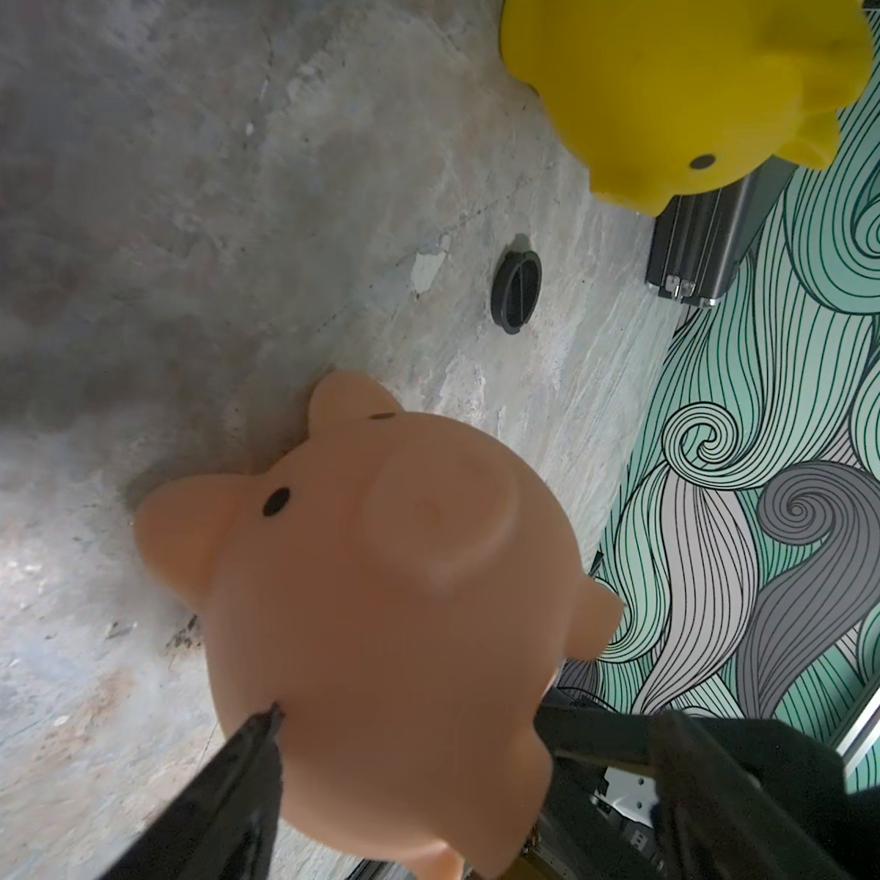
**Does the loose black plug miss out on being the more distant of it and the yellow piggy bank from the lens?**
No.

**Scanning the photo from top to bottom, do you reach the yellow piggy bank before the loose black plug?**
Yes.

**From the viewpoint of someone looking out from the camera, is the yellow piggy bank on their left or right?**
Right.

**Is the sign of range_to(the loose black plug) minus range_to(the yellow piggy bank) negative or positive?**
Positive.

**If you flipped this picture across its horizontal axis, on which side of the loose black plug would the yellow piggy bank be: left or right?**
Right.

